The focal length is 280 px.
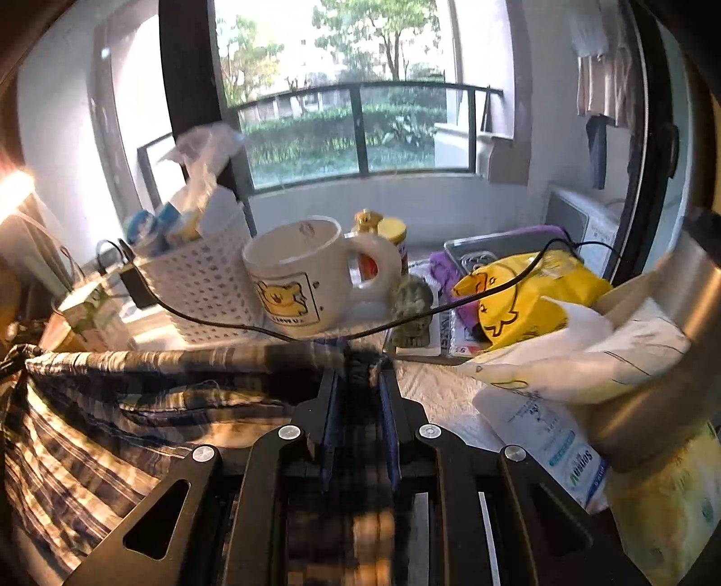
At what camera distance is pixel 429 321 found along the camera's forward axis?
0.22m

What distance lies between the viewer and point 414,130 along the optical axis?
1.49 meters

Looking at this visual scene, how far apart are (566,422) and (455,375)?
92 mm

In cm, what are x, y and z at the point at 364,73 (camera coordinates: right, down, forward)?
(3.9, -140.2, 120.4)

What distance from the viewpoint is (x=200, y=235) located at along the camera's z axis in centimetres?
19.1

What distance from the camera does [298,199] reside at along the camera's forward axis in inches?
62.22

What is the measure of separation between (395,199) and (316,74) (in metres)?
0.95

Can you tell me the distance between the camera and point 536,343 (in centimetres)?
11.3

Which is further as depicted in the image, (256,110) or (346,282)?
(256,110)

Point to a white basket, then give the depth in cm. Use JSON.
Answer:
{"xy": [203, 288], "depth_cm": 21.7}

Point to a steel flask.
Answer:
(655,407)

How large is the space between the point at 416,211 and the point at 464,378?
5.346 feet

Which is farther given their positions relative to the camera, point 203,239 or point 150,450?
point 203,239

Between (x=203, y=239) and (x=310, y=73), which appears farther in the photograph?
(x=310, y=73)

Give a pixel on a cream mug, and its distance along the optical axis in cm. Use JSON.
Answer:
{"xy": [302, 275], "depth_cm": 22.5}

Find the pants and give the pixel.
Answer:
[135,396]

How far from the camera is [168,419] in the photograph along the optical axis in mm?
147

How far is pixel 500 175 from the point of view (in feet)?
4.84

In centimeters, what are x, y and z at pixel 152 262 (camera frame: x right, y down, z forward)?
(-17.9, -4.1, 19.1)

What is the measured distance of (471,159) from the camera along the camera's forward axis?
5.135 feet

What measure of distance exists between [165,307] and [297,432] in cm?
22.3
